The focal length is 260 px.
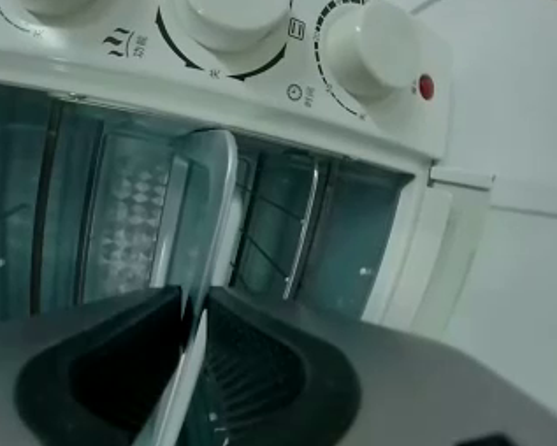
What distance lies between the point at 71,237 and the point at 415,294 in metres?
0.304

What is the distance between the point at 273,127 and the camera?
0.098 m

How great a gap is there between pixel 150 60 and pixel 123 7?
2.1cm

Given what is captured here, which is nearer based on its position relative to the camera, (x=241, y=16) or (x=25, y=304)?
(x=241, y=16)

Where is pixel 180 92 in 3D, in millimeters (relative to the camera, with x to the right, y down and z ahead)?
(-31, -43, 75)

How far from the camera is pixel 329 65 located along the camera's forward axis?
0.095 m

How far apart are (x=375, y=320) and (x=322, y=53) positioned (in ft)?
0.480

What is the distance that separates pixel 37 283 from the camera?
0.423 ft

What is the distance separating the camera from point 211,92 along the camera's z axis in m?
0.079

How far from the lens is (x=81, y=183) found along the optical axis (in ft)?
0.720

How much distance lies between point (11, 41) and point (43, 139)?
78 mm

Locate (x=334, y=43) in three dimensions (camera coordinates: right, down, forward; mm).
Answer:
(26, -66, 89)

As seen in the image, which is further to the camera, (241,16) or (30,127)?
(30,127)

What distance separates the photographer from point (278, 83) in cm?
8.8

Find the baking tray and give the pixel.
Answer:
(217, 195)

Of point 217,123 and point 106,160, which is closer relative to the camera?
point 217,123

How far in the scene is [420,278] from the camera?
0.483 feet

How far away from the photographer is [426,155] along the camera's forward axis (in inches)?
5.34
